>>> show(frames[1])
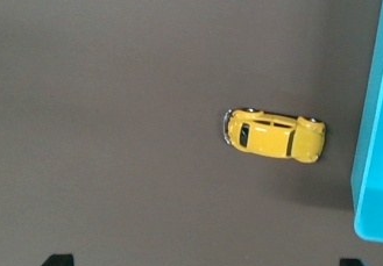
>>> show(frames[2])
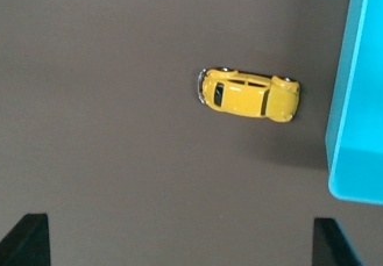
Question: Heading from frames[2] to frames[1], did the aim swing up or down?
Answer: Up

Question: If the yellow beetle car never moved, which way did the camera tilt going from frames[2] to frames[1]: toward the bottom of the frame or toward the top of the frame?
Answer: Toward the top of the frame

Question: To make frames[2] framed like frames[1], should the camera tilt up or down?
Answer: Up

